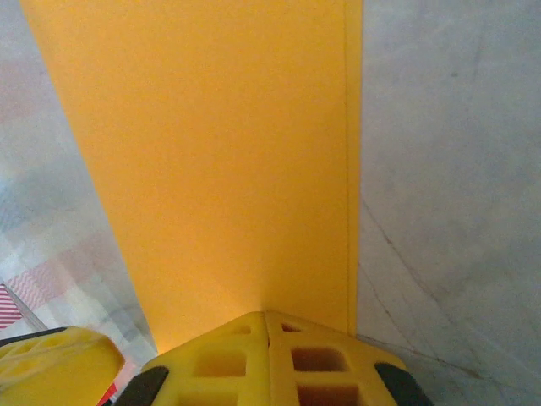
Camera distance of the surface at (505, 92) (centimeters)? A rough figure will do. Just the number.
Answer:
4
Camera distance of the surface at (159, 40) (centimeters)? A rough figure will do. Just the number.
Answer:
7
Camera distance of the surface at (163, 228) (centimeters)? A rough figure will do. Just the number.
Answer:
10
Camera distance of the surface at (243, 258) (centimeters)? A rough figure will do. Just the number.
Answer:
9
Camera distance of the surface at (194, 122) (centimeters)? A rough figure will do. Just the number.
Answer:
8
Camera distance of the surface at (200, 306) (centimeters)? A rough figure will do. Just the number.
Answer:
11
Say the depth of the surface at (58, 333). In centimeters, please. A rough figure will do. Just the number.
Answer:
15
